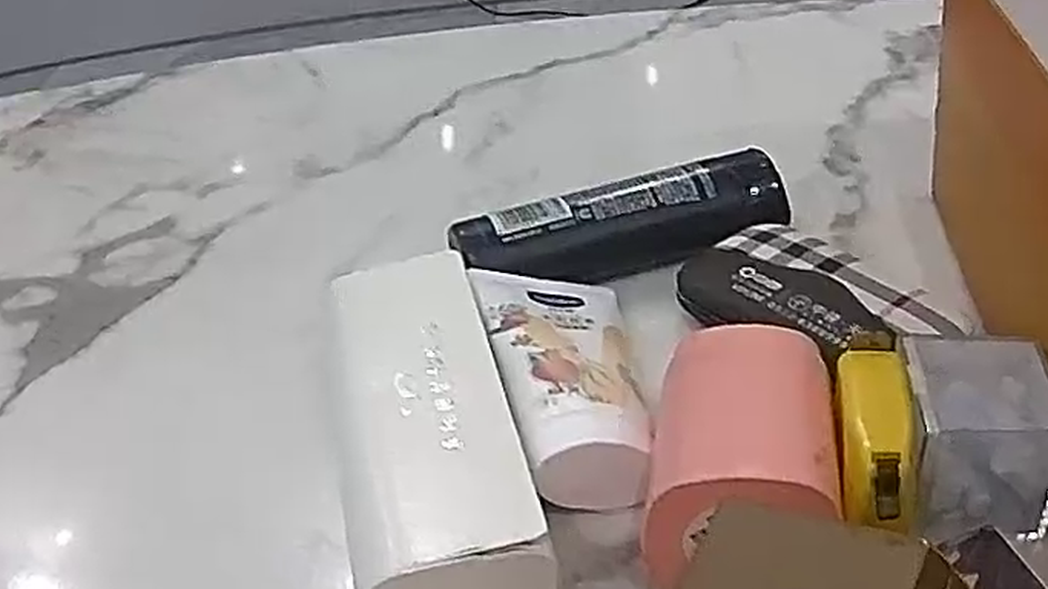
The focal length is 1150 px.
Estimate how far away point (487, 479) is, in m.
0.334
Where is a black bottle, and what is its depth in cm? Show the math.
Position in the image: (614, 213)
Edge pixels: (470, 266), (785, 187)
Size in pixels = √((785 - 470)² + (266 - 187)²) = 325 px
True size ≈ 13.2 cm
Depth = focal length · true size / size in pixels = 1150 · 13.2 / 325 = 46.7 cm
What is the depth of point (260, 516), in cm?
37.3
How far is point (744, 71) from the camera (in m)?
0.601
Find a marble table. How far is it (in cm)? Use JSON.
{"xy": [45, 279], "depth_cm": 51.2}
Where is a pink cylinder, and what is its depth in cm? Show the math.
Position in the image: (743, 433)
Edge pixels: (651, 459), (838, 459)
Size in pixels = 838 - 651 = 187 px
True size ≈ 5.1 cm
Depth = focal length · true size / size in pixels = 1150 · 5.1 / 187 = 31.4 cm
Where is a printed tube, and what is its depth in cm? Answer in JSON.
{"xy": [568, 384], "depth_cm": 36.0}
